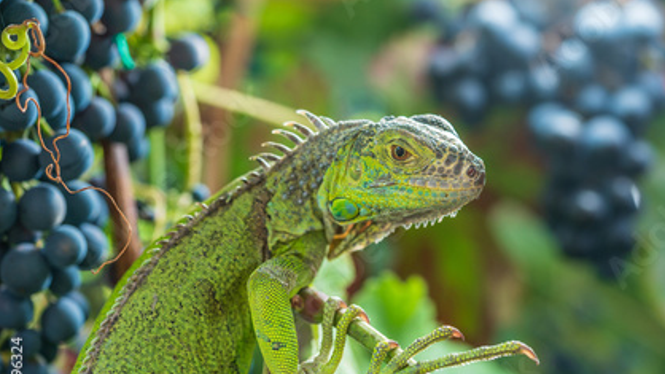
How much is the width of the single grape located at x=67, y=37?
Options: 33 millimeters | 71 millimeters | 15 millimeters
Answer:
15 millimeters
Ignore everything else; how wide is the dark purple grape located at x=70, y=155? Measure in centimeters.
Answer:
1.5 centimeters
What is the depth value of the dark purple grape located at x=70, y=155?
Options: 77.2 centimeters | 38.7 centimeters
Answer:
38.7 centimeters
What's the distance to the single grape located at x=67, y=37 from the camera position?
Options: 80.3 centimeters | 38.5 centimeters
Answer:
38.5 centimeters
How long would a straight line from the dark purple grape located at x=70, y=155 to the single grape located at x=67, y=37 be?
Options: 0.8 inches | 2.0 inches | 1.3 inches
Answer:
1.3 inches
